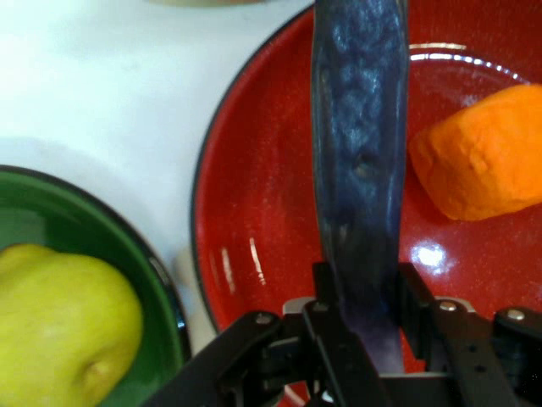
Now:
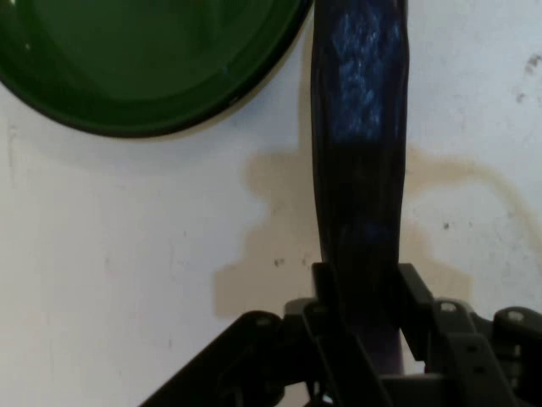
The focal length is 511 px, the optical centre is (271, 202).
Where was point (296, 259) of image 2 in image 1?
out of view
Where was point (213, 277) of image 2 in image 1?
out of view
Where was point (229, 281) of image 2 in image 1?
out of view
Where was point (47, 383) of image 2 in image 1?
out of view
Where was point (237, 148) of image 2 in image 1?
out of view
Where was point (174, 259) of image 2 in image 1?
out of view
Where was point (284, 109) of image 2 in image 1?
out of view
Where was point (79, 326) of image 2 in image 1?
out of view
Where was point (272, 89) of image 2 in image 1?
out of view
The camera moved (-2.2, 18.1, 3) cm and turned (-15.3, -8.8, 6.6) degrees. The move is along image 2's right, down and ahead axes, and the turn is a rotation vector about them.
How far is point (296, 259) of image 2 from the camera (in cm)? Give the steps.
In image 1: out of view, so can't triangulate
Depth by eye: about 29.3 cm
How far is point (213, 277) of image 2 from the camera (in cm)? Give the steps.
In image 1: out of view, so can't triangulate
Depth by eye: about 30.7 cm
